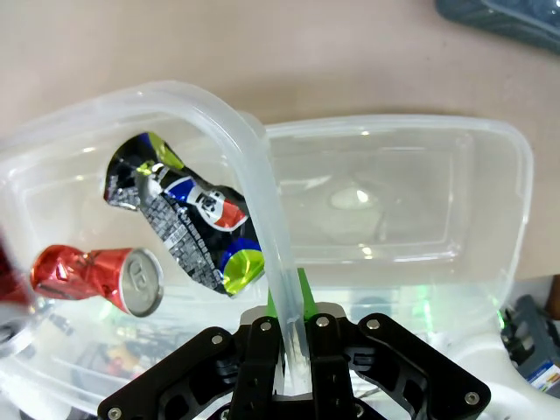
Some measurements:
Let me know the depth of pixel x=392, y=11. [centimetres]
about 25.4 cm
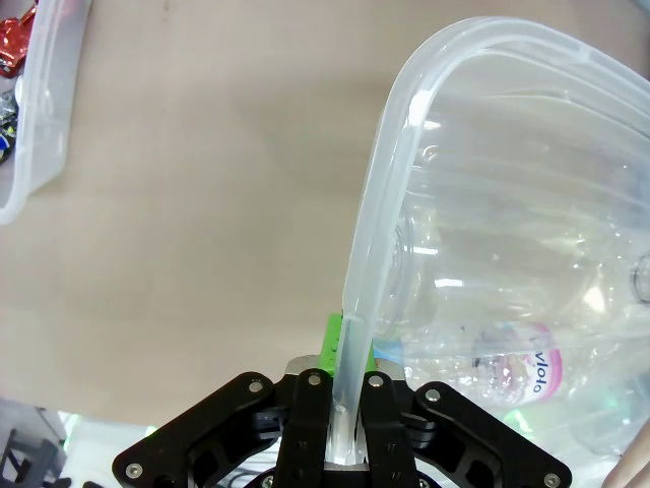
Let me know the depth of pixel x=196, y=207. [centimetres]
about 29.4 cm
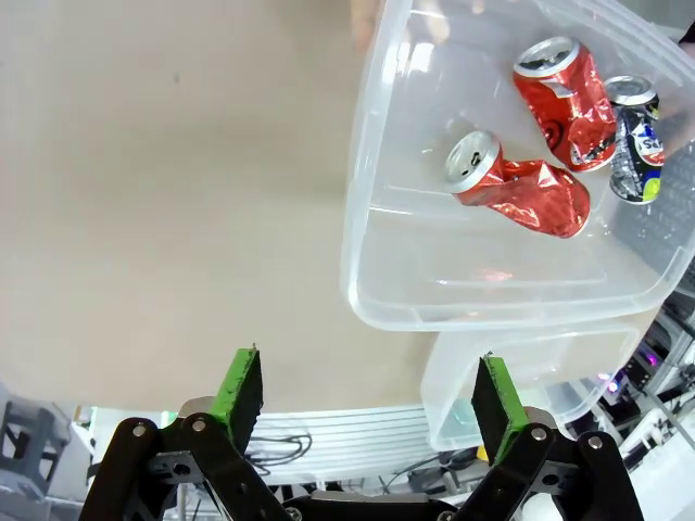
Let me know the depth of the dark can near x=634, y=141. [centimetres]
about 26.2 cm
